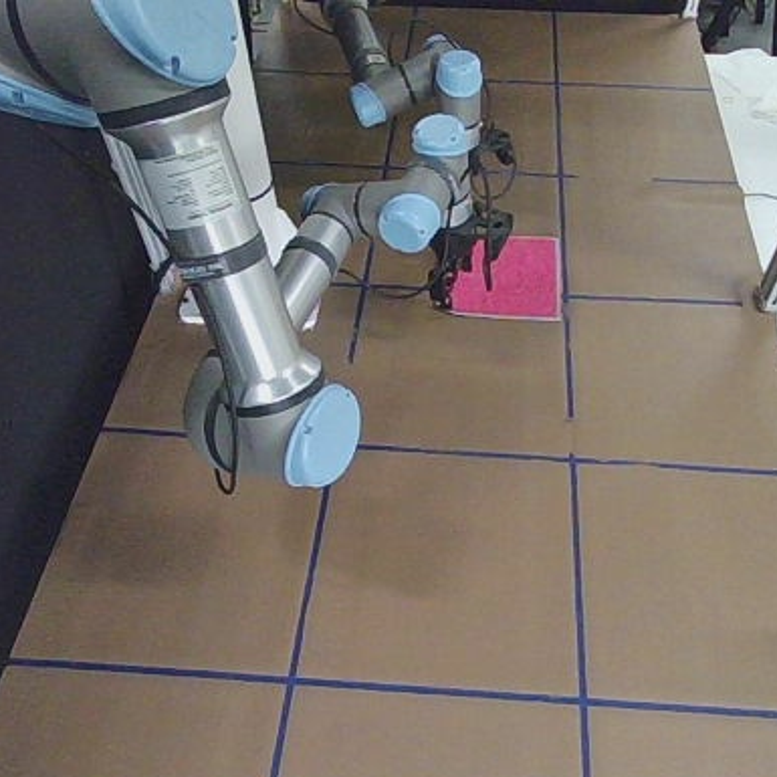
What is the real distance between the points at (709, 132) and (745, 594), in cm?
124.3
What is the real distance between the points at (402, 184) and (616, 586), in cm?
65.0
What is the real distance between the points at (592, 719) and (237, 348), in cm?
65.9
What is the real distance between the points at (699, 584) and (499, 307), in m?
0.65
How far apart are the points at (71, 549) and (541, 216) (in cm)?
114.2
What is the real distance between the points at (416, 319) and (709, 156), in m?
0.88
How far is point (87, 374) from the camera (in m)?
1.41
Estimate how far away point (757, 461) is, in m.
1.24
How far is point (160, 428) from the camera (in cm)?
127.3
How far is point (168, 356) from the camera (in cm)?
136.8
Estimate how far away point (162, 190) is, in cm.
66.2
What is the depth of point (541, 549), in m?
1.14
